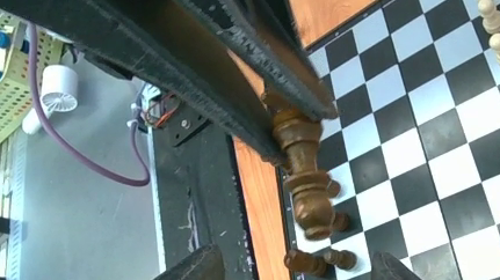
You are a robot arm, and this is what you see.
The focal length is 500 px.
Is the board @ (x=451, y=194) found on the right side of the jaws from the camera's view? Yes
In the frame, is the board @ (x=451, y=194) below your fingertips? No
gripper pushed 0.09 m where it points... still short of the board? Yes
